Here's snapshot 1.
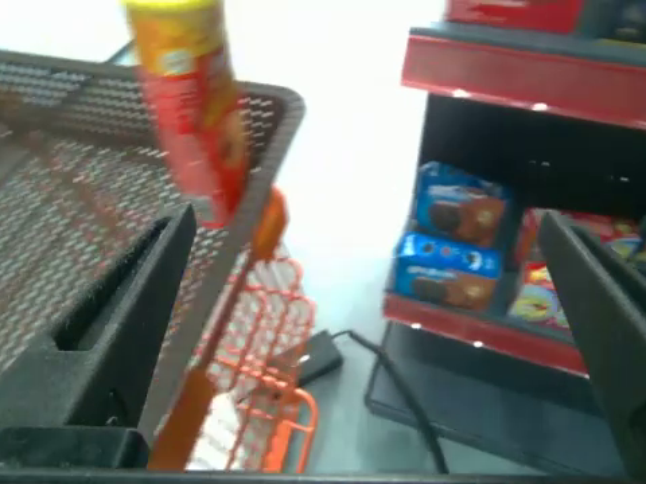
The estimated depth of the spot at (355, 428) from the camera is 849 mm.
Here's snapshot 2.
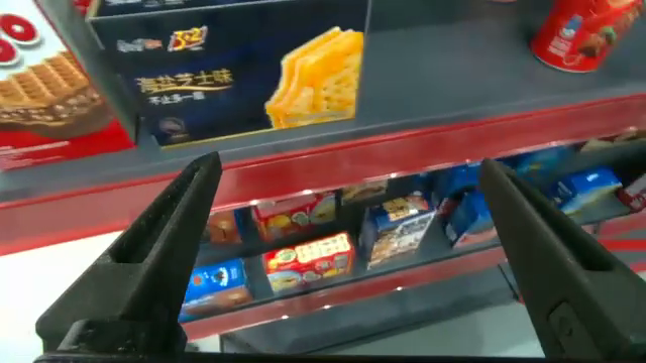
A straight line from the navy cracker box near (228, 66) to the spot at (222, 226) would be 363 mm long.
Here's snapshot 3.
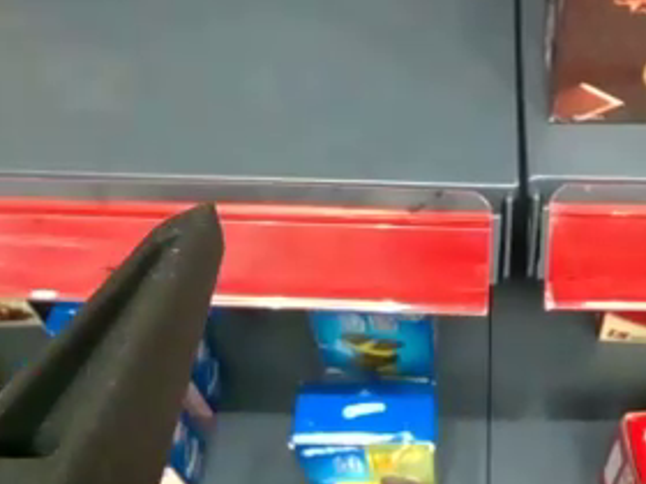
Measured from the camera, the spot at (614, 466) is 511 mm away.
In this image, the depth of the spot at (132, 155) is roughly 278 mm.
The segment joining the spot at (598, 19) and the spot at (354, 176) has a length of 93 mm.
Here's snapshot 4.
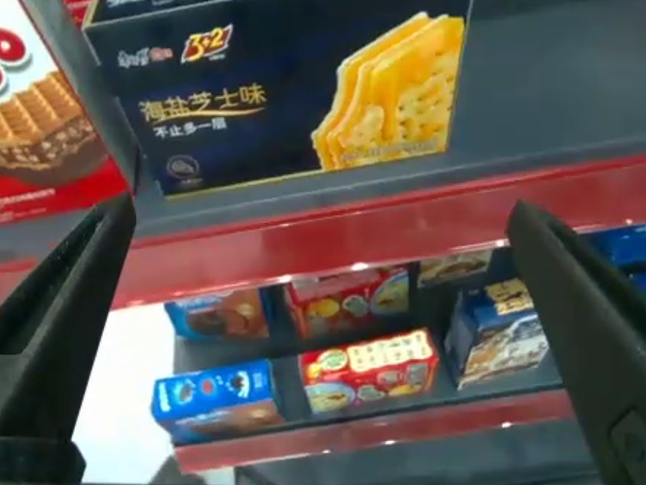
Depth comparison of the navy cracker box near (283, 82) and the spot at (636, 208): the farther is the spot at (636, 208).
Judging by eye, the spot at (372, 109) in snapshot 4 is 191 mm from the camera.
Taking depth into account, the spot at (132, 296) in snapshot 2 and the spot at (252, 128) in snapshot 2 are 152 mm apart.
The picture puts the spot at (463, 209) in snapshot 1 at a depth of 565 mm.
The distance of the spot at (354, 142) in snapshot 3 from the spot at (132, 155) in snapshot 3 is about 77 mm.
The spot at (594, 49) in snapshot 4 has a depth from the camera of 267 mm.
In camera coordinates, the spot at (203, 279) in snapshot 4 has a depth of 218 mm.
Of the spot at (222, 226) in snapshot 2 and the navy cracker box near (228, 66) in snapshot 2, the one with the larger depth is the spot at (222, 226) in snapshot 2.
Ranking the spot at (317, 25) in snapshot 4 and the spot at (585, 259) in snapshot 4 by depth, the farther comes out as the spot at (317, 25) in snapshot 4.
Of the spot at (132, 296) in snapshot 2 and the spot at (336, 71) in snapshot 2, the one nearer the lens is the spot at (132, 296) in snapshot 2.
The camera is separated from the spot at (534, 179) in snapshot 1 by 566 mm.
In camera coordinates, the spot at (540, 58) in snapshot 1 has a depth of 273 mm.
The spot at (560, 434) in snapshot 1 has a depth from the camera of 769 mm.
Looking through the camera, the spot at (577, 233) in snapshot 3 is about 239 mm away.
